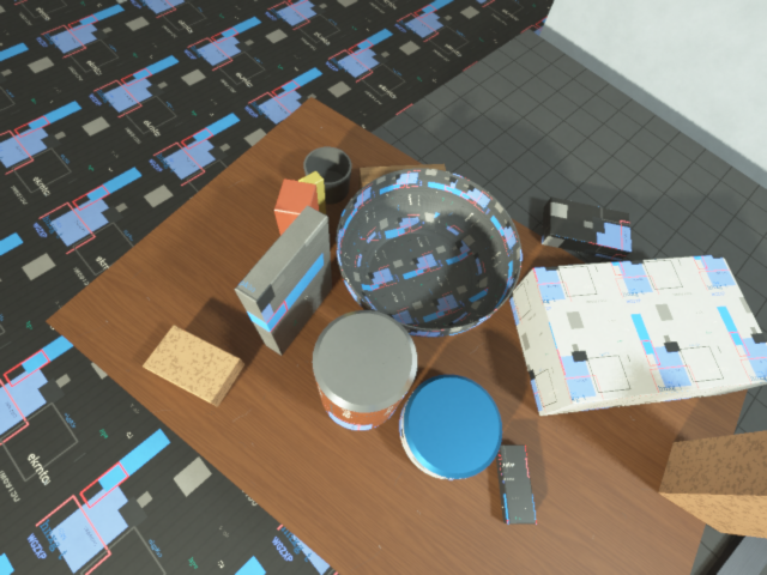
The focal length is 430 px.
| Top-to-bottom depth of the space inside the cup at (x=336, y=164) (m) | 0.03 metres |
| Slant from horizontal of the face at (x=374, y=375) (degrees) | 0 deg |
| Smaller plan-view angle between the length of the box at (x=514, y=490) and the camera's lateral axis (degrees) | 89 deg |
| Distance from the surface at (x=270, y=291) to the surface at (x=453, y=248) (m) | 0.23 metres |
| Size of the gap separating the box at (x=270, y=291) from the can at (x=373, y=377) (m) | 0.04 metres |
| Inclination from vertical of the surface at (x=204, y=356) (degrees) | 90 deg |
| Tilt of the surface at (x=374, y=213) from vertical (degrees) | 27 deg |
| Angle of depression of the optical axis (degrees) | 65 deg |
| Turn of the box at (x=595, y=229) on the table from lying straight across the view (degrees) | 11 deg |
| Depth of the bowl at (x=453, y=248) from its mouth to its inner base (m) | 0.07 metres |
